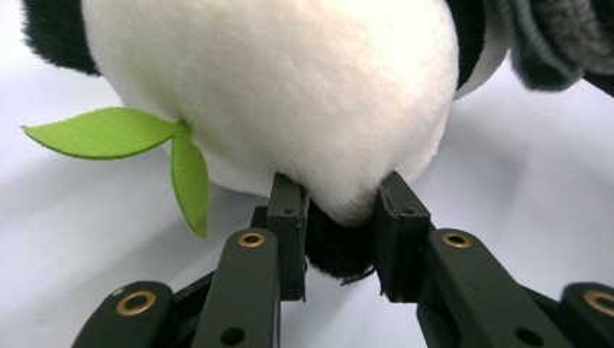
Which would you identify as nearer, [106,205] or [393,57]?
[393,57]

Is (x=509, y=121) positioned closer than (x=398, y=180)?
No

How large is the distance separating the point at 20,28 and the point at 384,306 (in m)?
0.240

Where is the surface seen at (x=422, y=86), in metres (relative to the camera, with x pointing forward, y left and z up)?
(0.101, -0.038, 0.028)

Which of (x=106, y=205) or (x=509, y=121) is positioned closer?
(x=106, y=205)

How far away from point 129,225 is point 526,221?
0.785ft

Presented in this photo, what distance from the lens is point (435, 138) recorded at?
0.108m

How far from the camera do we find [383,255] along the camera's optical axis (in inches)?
3.10

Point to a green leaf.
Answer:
(109, 134)

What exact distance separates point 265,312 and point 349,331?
9.8cm

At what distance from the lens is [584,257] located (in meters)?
0.210

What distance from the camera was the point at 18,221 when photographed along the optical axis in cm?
11.9

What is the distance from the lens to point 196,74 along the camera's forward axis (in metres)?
0.082

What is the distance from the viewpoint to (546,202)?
0.762 ft

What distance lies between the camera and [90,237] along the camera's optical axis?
0.124 m

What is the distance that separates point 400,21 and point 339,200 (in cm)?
5.9

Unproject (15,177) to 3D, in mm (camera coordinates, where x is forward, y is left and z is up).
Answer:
(127, 119, -2)

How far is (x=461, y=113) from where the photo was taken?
265 mm
